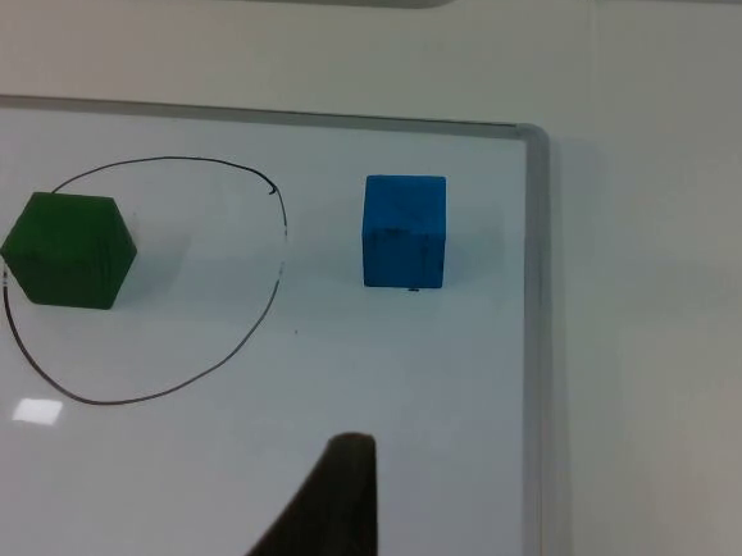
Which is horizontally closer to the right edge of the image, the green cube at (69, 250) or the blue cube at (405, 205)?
the blue cube
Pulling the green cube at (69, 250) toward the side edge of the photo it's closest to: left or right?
left
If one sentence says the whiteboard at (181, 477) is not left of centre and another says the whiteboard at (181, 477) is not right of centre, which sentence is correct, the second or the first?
the second
